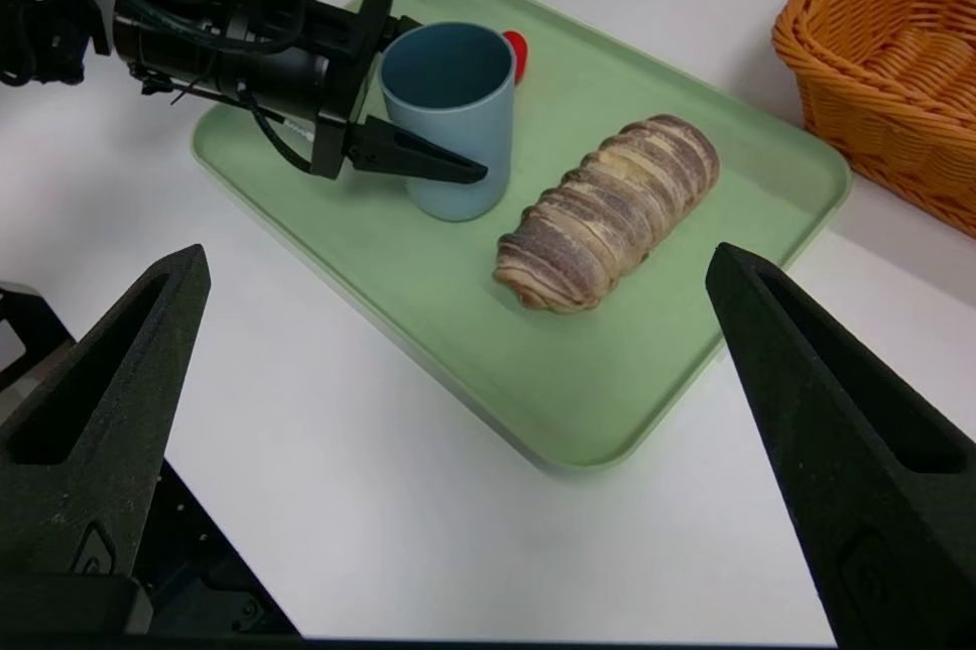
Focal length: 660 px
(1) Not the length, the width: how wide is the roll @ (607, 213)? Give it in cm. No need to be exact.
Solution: roughly 7 cm
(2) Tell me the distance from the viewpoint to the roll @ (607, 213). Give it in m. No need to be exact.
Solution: roughly 0.36 m
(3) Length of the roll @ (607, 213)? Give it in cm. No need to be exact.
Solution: roughly 15 cm
